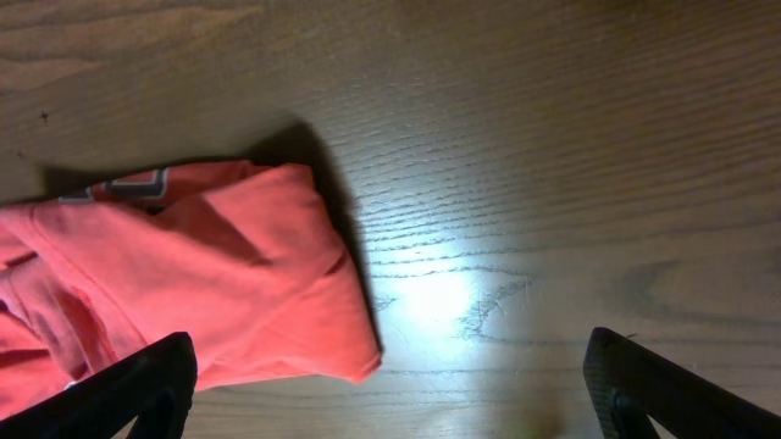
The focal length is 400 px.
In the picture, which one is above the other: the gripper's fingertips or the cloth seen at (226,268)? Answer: The cloth seen at (226,268).
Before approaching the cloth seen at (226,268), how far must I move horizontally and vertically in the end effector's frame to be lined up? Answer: 9.2 centimeters to the left, 4.9 centimeters down.
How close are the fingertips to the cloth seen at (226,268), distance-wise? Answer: 15.9 centimeters.
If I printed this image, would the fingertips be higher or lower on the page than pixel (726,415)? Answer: Higher.
